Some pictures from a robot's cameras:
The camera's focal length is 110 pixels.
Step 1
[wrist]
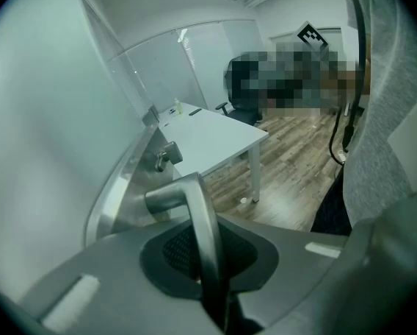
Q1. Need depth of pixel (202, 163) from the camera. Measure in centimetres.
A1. Close to 50.0cm.

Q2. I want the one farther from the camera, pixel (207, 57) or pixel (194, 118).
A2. pixel (207, 57)

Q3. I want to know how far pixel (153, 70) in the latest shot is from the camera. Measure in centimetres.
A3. Close to 157.8cm.

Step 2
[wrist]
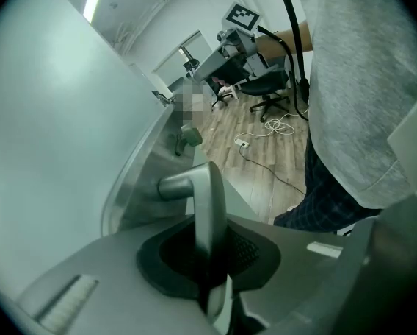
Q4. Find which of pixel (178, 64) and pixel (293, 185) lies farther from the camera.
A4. The farther one is pixel (178, 64).

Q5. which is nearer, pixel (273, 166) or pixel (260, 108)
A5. Pretty sure it's pixel (273, 166).

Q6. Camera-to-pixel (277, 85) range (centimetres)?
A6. 93.1cm from the camera.

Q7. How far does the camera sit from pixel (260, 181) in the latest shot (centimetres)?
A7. About 99.5cm from the camera.

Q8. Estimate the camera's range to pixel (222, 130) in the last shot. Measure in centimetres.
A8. 172.0cm, roughly.

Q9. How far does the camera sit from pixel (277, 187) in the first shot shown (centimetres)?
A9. It's 98.8cm away.

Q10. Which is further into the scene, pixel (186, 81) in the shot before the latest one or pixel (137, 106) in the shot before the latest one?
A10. That would be pixel (186, 81) in the shot before the latest one.

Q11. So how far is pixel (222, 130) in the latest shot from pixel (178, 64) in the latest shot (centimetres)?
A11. It comes to 255.5cm.

